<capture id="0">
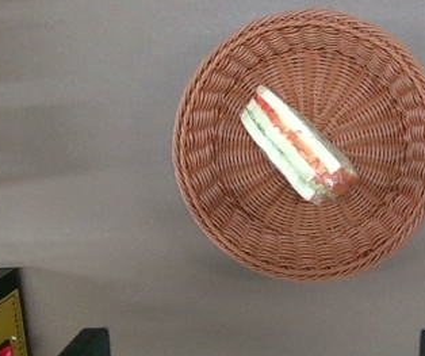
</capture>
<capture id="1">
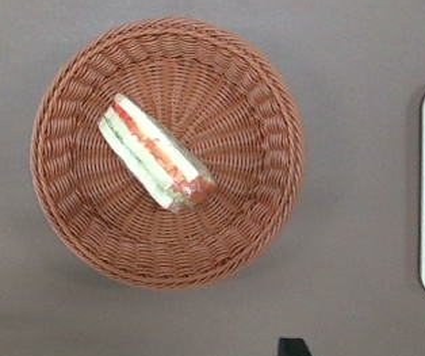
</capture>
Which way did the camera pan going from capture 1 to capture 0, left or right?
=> Left.
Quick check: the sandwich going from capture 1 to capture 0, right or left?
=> Right.
